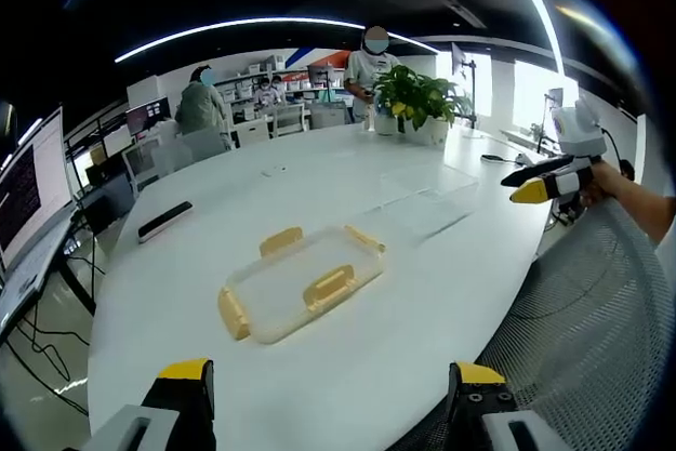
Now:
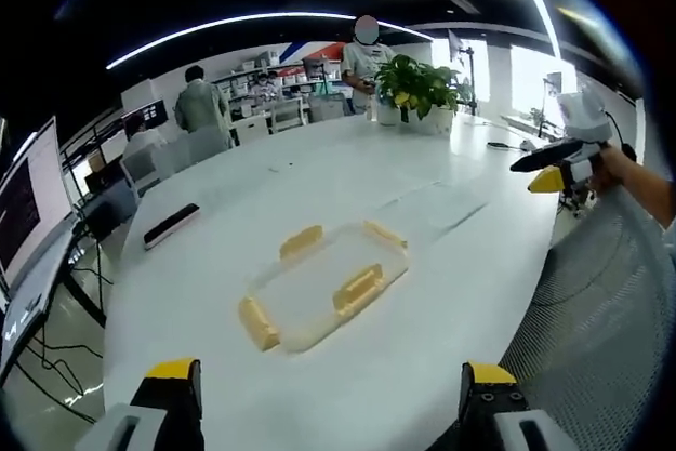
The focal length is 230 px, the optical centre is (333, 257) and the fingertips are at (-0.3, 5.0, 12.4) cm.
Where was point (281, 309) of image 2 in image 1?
[256, 303]
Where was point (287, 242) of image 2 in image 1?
[265, 241]
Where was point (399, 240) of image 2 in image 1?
[376, 244]
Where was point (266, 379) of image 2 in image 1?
[237, 367]
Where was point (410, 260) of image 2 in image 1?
[385, 263]
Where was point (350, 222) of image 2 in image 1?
[333, 225]
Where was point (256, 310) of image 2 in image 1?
[232, 302]
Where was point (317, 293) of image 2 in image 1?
[290, 290]
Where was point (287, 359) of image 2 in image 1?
[257, 350]
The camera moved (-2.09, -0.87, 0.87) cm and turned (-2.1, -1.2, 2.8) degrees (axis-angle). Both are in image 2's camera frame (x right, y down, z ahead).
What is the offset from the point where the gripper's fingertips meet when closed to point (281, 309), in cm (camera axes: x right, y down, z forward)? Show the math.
Same point in image 1: (256, 303)
Lens distortion: too large to triangulate
Depth ≈ 23.0 cm
Right of the camera ≈ -5.4 cm
Down from the camera ≈ 5.3 cm
Offset = (right, down, depth) − fingertips = (-5.4, 5.3, 23.0) − (-0.3, 5.0, 12.4) = (-5.1, 0.3, 10.6) cm
Would the fingertips close on that exact spot? no
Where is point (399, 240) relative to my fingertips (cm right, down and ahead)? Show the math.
Same point in image 1: (376, 244)
Lens distortion: small
Without the rotation = (376, 244) rotated by (2.1, 1.2, -2.8) degrees = (380, 233)
Shift in x = 380 − 399 = -19 px
Pixels from centre = 380 − 333 = 47 px
Depth = (focal length × move right − pixels from centre × move ahead) / shift = (230 × (-2.09) − 47 × 0.87) / (-19) = (-480.7 − 40.89) / (-19) = -521.59 / (-19) = 27.5 cm
Right of the camera ≈ 8.2 cm
Down from the camera ≈ -2.1 cm
Offset = (right, down, depth) − fingertips = (8.2, -2.1, 27.5) − (-0.3, 5.0, 12.4) = (8.5, -7.1, 15.1) cm
Would the fingertips close on that exact spot? no
